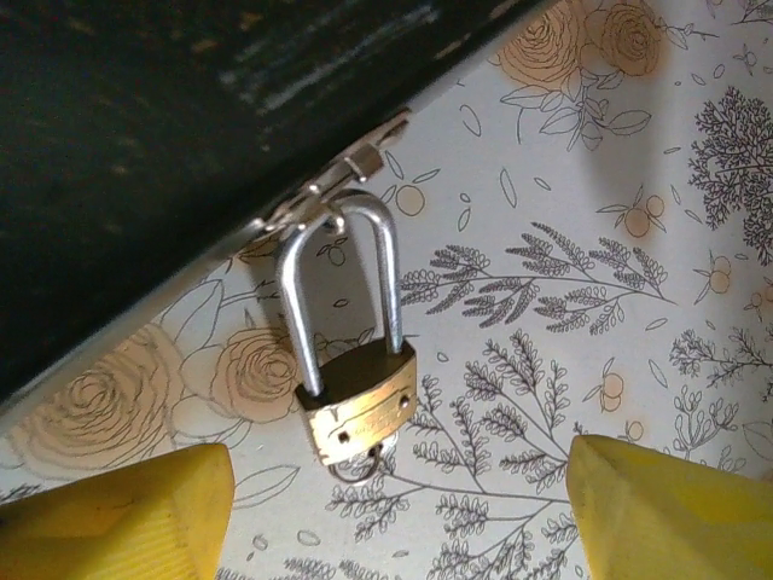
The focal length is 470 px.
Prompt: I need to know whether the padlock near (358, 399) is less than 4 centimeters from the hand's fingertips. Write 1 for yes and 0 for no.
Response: 1

